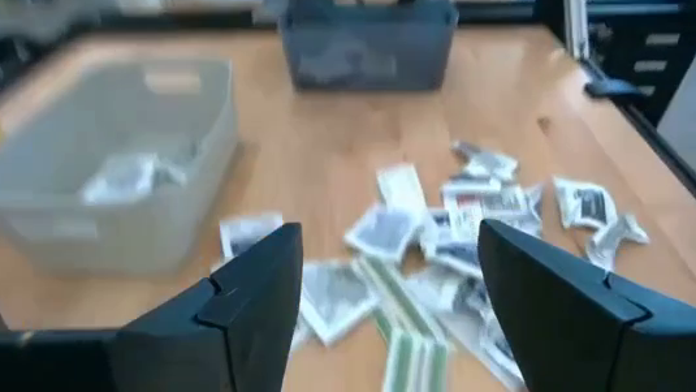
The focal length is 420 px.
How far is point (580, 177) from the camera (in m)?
0.36
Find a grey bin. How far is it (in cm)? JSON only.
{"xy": [361, 47], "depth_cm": 45.2}
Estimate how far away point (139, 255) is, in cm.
28.4
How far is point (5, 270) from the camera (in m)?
0.31
